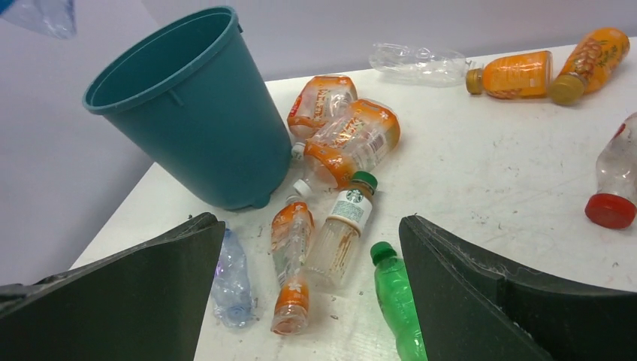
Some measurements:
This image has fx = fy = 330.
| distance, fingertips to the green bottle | 238 millimetres |
